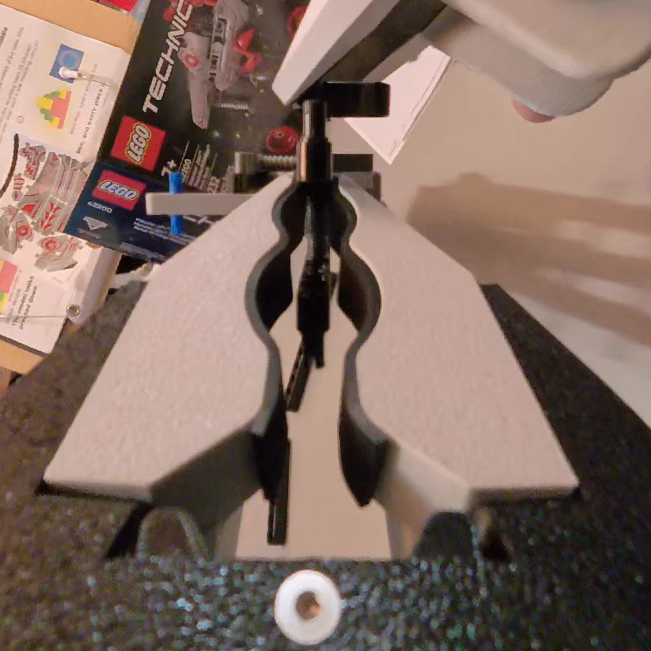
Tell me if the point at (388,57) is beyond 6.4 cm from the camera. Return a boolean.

True

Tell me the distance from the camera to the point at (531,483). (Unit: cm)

Roughly 7.0 cm

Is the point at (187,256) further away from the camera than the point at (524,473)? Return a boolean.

True

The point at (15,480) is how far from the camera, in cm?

Roughly 6.8 cm

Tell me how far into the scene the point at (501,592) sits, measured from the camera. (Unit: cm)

Roughly 5.7 cm

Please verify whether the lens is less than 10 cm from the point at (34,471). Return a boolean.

True

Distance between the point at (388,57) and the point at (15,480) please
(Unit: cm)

Roughly 12.8 cm

